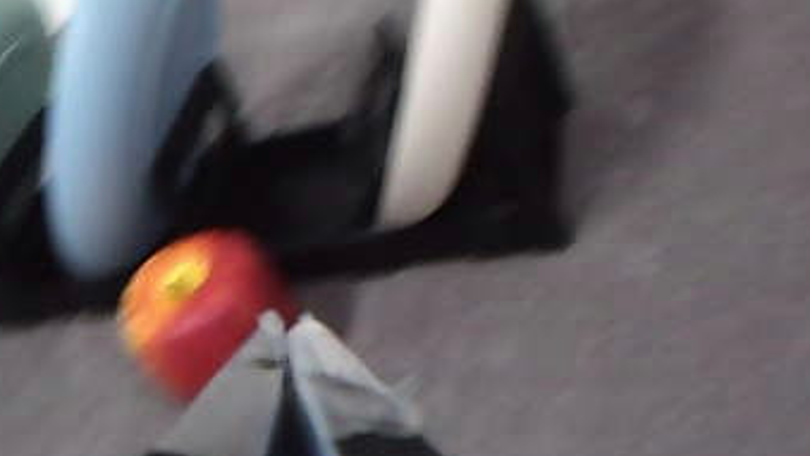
**Does the blue plate at [139, 39] lie on the left-hand or right-hand side of the gripper?**
left

**is the apple more right than the gripper fingers
Reply YES or NO.**
NO

**Forward gap along the gripper's pointing direction between gripper tips and the apple? In centimetres, please.**
26.4

